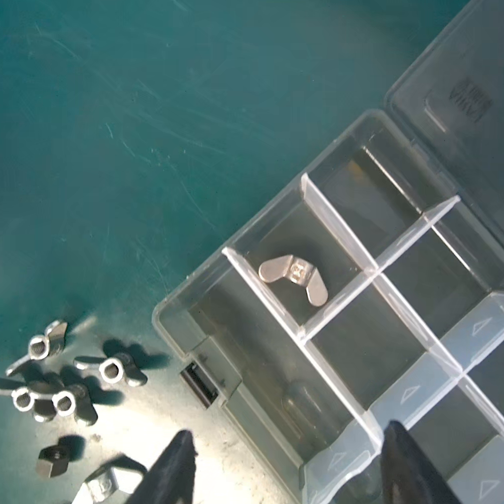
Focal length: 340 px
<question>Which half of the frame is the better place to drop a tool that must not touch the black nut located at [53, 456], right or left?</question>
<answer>right</answer>
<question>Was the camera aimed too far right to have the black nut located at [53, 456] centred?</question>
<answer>yes</answer>
